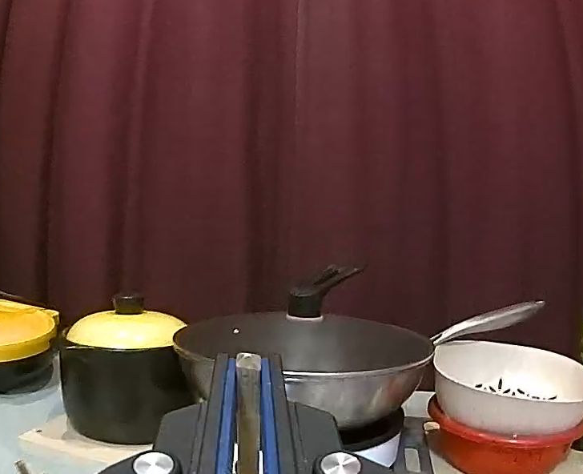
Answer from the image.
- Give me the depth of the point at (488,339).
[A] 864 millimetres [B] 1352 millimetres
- A
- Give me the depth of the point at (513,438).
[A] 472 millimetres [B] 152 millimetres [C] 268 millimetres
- A
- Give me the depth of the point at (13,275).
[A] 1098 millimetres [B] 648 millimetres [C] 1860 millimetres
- A
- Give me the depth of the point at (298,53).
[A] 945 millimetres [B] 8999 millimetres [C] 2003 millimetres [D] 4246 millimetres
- A
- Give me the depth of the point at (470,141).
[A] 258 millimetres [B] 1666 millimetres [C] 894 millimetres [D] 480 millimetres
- C
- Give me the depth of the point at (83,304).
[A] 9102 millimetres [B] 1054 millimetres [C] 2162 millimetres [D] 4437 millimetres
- B
